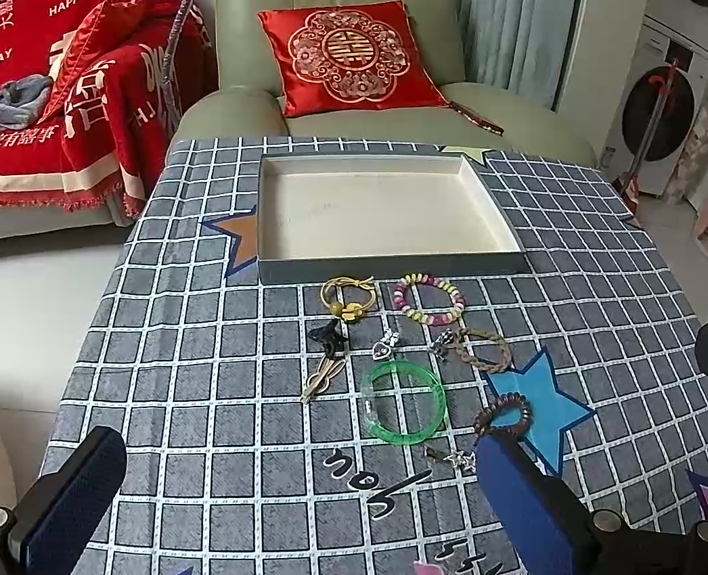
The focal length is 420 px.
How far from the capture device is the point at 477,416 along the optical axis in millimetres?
333

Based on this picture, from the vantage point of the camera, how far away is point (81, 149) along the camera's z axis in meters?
0.814

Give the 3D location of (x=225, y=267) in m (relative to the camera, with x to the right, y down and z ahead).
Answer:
(-0.138, -0.022, 0.433)

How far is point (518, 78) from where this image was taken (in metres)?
1.113

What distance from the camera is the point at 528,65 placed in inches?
41.20

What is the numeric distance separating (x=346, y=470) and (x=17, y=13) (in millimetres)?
1862

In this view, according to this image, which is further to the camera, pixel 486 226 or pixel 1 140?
pixel 1 140

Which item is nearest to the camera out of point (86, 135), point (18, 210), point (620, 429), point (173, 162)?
point (620, 429)

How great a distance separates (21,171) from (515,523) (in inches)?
50.12

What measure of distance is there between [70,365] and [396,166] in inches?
37.17

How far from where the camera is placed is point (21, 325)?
0.956 meters

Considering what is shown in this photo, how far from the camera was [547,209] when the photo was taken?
567 mm

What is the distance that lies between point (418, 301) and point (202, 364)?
22.0 cm

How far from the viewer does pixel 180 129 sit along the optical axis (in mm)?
771

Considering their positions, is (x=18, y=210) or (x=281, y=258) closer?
(x=281, y=258)

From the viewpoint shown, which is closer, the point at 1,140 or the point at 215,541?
the point at 215,541

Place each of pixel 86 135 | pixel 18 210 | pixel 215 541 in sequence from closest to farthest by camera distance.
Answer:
pixel 215 541
pixel 86 135
pixel 18 210

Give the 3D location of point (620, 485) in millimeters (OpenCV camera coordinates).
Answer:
(252, 173, 294)

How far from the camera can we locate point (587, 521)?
0.224 ft

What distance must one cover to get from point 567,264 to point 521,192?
0.152 m

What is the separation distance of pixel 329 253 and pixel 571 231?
13.79 inches

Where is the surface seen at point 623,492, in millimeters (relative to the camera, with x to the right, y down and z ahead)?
(255, 178, 290)

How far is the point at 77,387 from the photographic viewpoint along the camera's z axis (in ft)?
1.039
